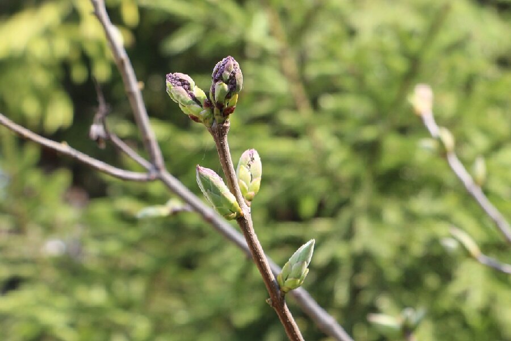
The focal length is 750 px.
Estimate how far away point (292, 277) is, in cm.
17.7
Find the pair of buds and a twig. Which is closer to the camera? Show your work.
Pair of buds: at (216, 95), depth ≈ 16.2 cm
Twig: at (106, 134), depth ≈ 25.5 cm
Comparison: 16.2 < 25.5
Closer to the camera: pair of buds
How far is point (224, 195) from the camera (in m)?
0.170
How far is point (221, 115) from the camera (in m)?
0.165
